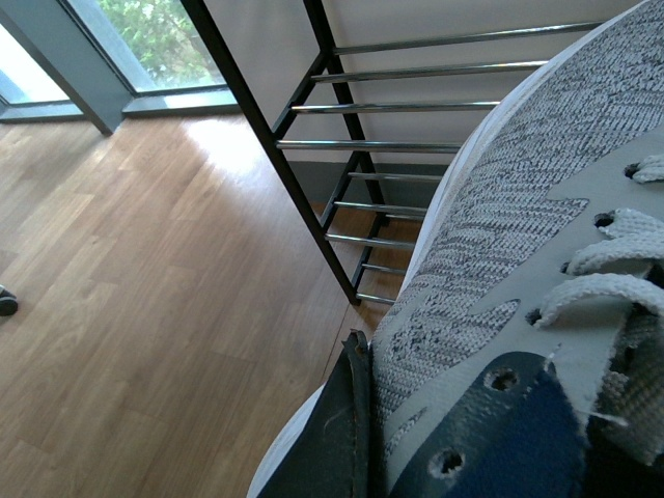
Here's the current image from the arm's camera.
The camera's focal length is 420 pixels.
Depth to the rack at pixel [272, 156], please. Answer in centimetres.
48.0cm

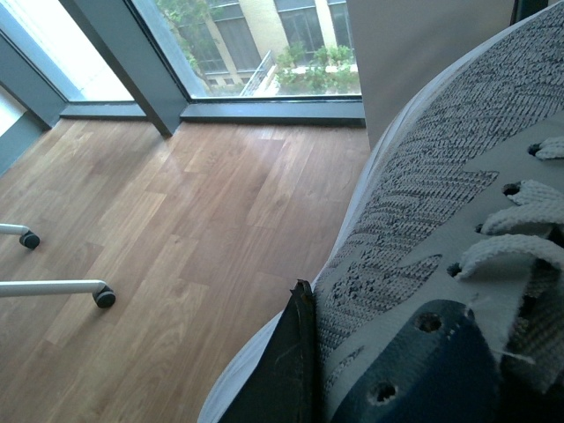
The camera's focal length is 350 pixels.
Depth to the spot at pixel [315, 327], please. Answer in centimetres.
8.5cm

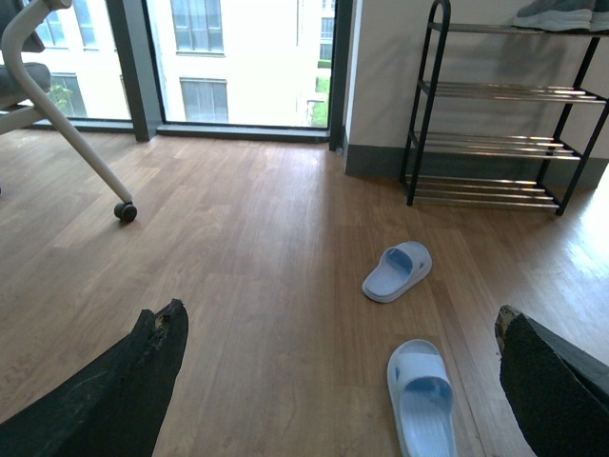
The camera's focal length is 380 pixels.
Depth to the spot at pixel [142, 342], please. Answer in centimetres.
8.0cm

